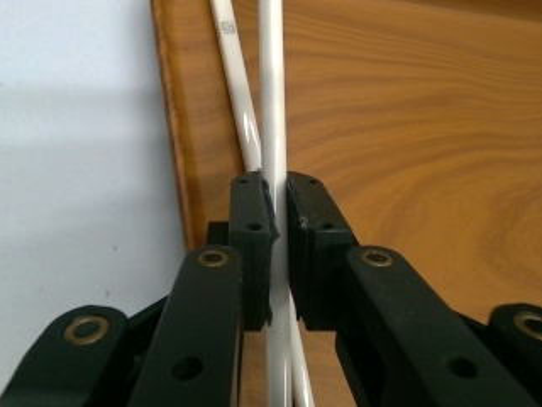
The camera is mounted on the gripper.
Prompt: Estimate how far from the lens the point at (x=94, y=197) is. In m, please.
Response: 0.107 meters

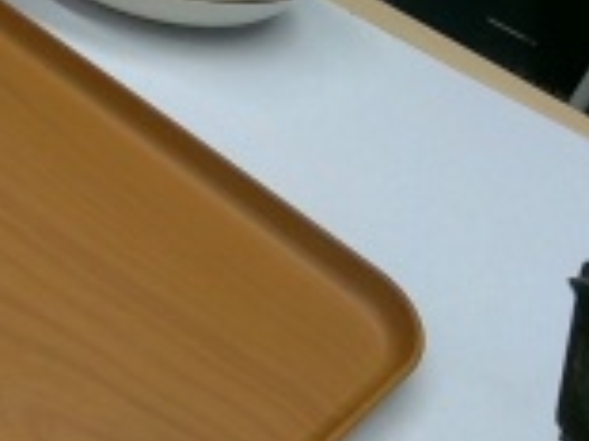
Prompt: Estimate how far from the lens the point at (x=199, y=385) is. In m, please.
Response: 0.252 meters

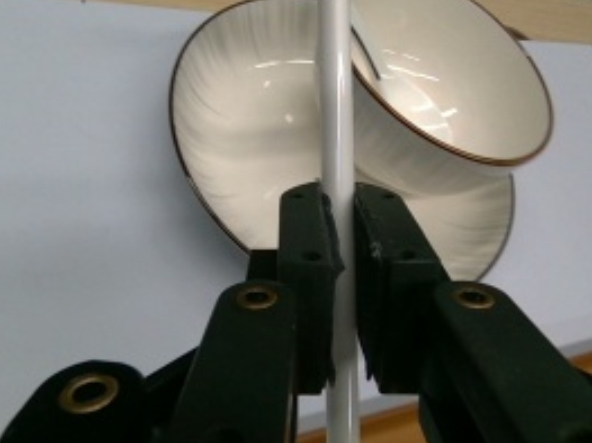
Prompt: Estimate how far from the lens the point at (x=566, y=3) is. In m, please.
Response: 0.488 meters

